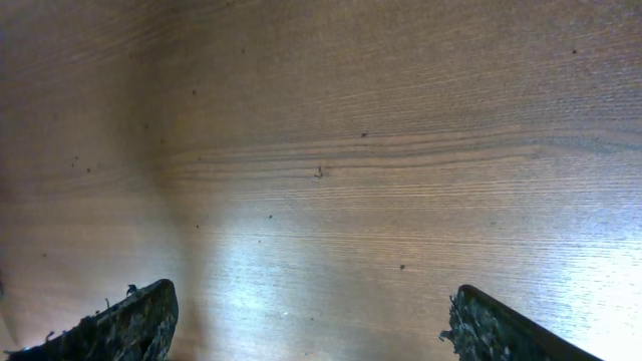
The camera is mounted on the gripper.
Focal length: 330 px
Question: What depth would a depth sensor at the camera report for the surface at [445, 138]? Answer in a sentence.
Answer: The image puts the surface at [445, 138] at a depth of 10.7 in.

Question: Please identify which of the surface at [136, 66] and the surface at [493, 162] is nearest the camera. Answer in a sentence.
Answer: Between the surface at [136, 66] and the surface at [493, 162], the one more in the foreground is the surface at [493, 162].

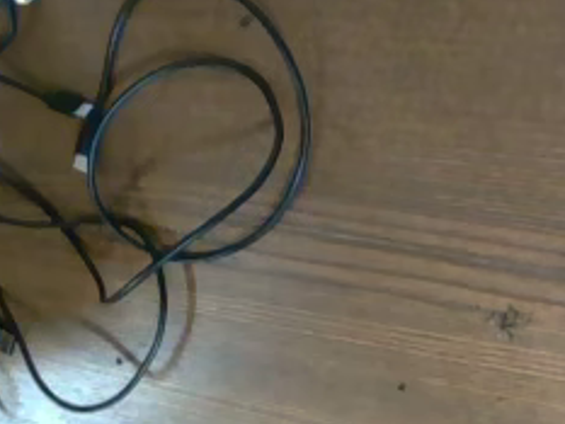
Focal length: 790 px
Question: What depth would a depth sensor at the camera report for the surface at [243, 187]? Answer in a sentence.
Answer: The image puts the surface at [243, 187] at a depth of 14.3 in.

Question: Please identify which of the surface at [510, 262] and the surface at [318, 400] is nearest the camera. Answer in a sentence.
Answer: Between the surface at [510, 262] and the surface at [318, 400], the one more in the foreground is the surface at [510, 262].

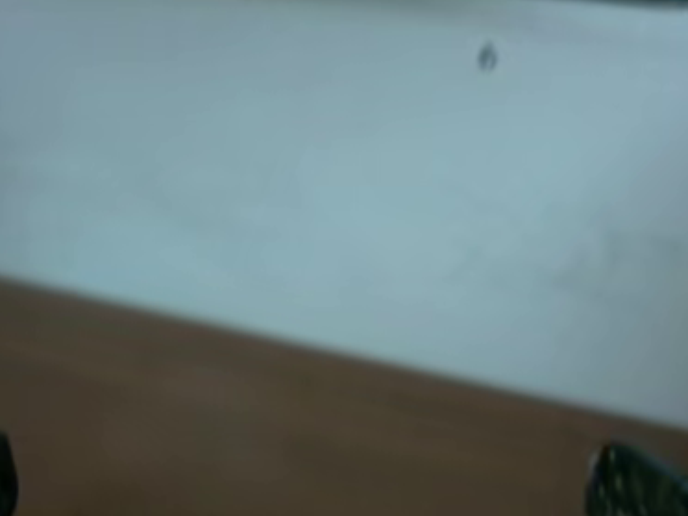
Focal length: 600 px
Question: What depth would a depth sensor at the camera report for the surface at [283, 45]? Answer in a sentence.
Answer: The image puts the surface at [283, 45] at a depth of 23.0 in.

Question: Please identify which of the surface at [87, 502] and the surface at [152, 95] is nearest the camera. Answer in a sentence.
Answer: Between the surface at [87, 502] and the surface at [152, 95], the one more in the foreground is the surface at [87, 502].

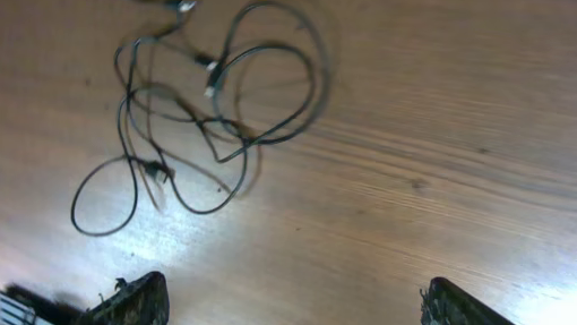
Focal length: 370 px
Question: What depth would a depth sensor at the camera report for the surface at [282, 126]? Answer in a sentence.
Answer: The image puts the surface at [282, 126] at a depth of 13.8 in.

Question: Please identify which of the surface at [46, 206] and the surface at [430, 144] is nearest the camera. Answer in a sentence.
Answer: Between the surface at [46, 206] and the surface at [430, 144], the one more in the foreground is the surface at [430, 144].

